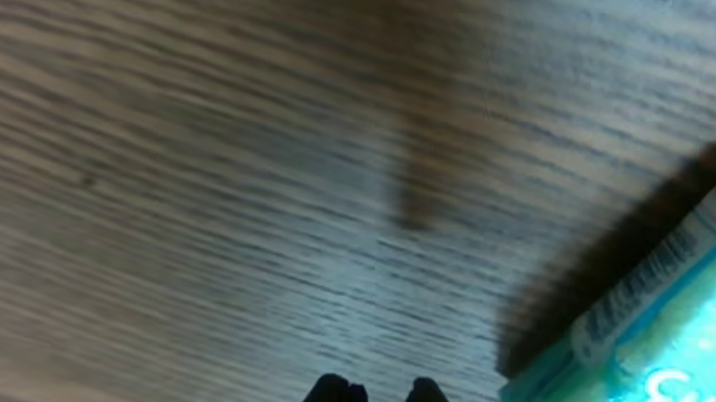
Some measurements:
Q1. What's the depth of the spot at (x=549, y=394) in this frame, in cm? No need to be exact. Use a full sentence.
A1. The spot at (x=549, y=394) appears at a camera distance of 10 centimeters.

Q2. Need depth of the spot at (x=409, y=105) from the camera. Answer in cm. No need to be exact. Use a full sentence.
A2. In this image, the depth of the spot at (x=409, y=105) is roughly 11 centimeters.

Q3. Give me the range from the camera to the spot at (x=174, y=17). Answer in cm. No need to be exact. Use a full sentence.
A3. The distance between the lens and the spot at (x=174, y=17) is 11 centimeters.

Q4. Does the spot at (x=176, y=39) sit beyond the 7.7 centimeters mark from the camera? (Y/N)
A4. Y.

